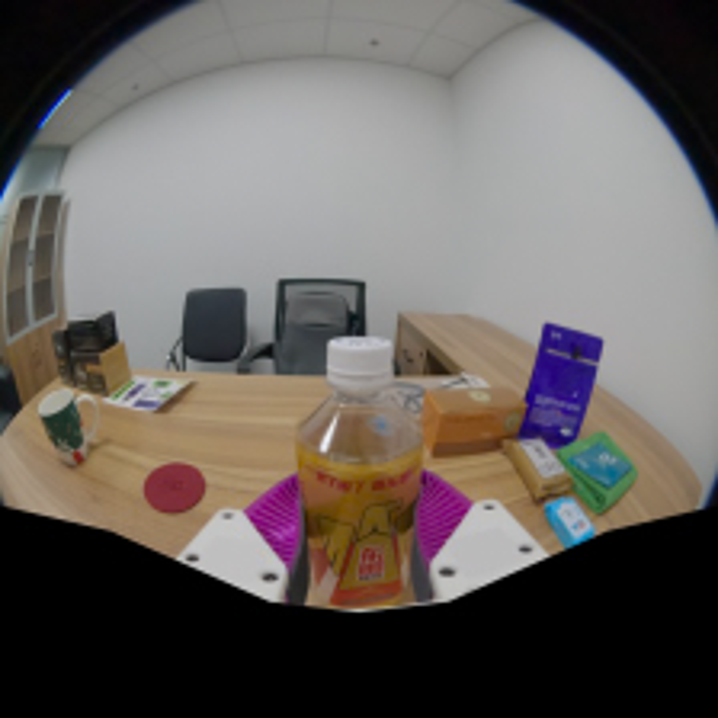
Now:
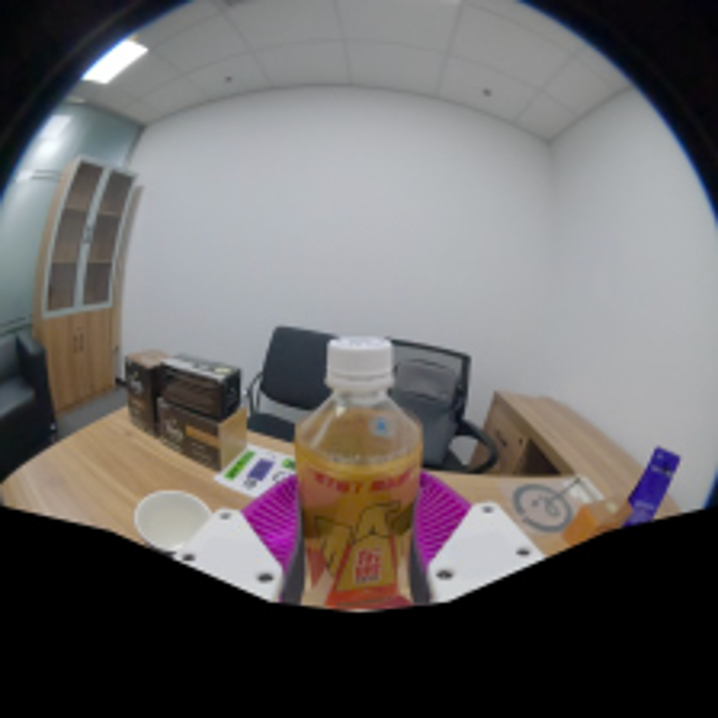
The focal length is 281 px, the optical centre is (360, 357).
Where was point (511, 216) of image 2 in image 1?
[404, 147]
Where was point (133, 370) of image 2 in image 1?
[56, 337]
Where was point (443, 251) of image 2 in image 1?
[335, 190]
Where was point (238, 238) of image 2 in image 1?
[150, 221]
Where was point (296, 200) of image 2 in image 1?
[195, 174]
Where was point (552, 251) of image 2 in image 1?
[455, 174]
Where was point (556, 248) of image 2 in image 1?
[458, 171]
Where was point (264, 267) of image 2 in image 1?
[173, 241]
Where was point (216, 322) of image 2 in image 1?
[141, 302]
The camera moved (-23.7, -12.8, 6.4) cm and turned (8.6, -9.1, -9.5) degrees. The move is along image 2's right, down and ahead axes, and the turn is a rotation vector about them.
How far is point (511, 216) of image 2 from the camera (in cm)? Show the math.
In image 1: (404, 147)
Lens distortion: too large to triangulate
Estimated depth: about 133.8 cm
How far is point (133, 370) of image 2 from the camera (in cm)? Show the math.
In image 1: (56, 337)
Lens distortion: too large to triangulate
Estimated depth: about 38.8 cm
